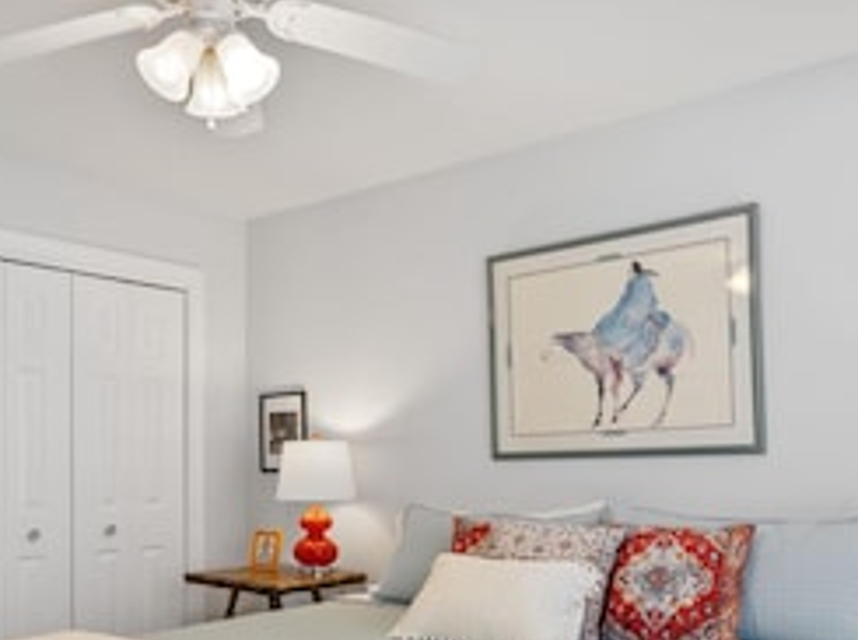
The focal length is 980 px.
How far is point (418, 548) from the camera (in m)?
3.352
